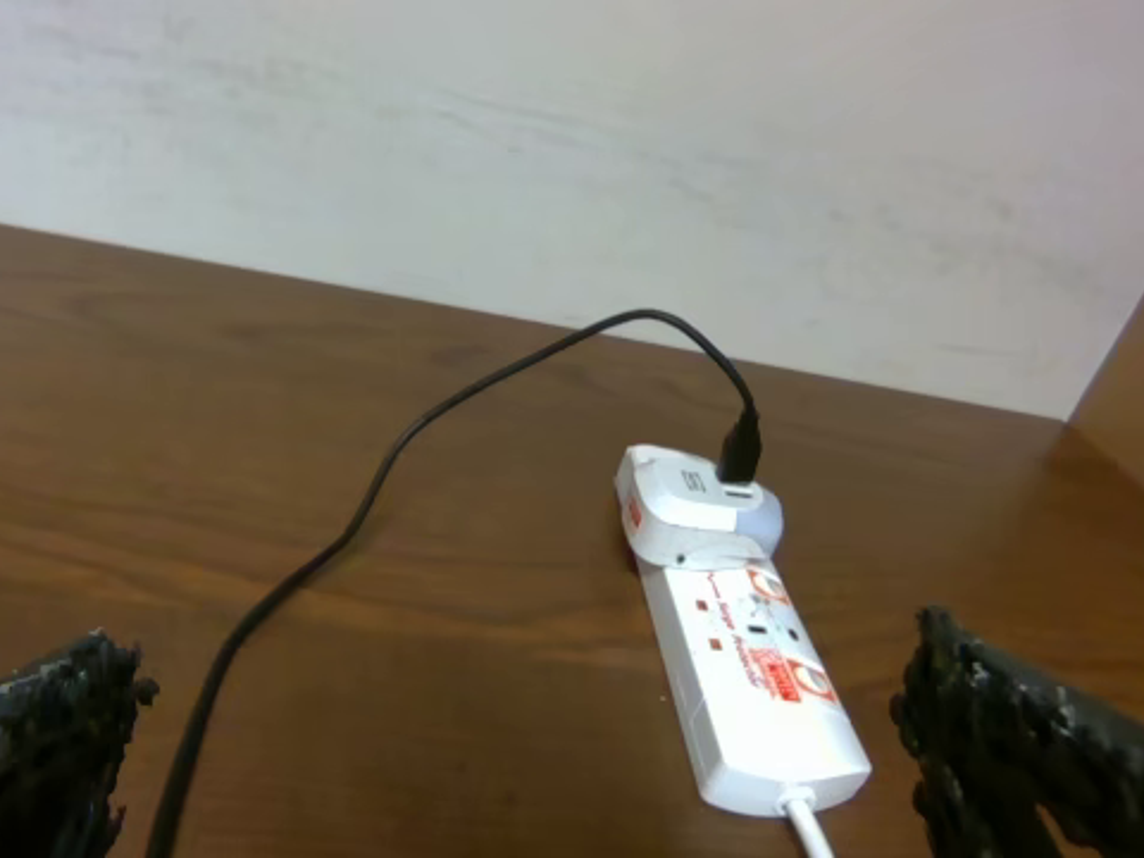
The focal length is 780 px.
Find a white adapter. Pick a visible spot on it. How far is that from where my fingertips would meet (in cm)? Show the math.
Where the fingertips would meet: pixel (499, 709), depth ≈ 9.5 cm
White adapter: pixel (775, 749), depth ≈ 27.0 cm
Forward = object depth - fingertip depth = 27.0 - 9.5 = 17.5 cm
Right of the fingertips ≈ 9.7 cm
Down from the fingertips ≈ 7.9 cm
Total distance = √(forward² + right² + down²) = √(17.5² + 9.7² + 7.9²) = 21.5 cm
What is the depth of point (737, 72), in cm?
53.4
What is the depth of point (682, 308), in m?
0.624
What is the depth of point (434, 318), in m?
0.585
